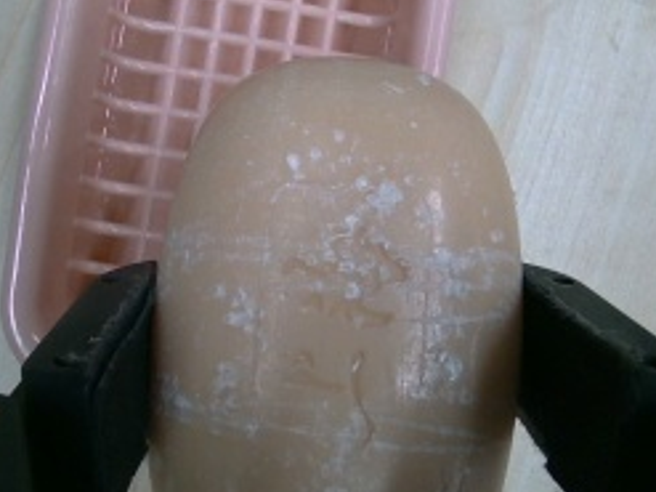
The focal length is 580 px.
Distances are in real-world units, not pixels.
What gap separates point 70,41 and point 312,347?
91 mm

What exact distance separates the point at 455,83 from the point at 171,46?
0.245ft

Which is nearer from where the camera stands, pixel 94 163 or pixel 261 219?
pixel 261 219

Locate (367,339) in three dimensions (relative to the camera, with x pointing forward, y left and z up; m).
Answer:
(0.075, -0.005, -0.012)

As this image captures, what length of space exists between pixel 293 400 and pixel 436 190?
3.4cm

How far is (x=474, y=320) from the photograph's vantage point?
8.0 cm

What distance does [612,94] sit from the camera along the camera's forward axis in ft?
0.527

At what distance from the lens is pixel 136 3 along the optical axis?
0.469 feet

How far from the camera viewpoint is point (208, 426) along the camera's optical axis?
0.245ft

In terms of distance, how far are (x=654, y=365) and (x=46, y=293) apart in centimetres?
11.1

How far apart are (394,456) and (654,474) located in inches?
1.20

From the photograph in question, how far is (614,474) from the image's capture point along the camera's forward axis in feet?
0.232

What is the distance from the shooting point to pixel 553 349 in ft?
0.273

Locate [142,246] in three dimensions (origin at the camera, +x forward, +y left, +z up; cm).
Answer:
(13.7, 4.6, 0.0)

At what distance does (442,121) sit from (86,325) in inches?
2.23

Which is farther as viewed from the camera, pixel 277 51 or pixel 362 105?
pixel 277 51

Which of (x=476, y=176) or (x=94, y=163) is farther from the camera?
(x=94, y=163)

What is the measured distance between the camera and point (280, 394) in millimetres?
73

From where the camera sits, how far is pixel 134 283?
0.084 meters

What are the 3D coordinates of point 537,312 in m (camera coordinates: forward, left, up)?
(0.087, -0.031, -0.010)

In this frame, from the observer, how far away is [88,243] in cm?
13.1
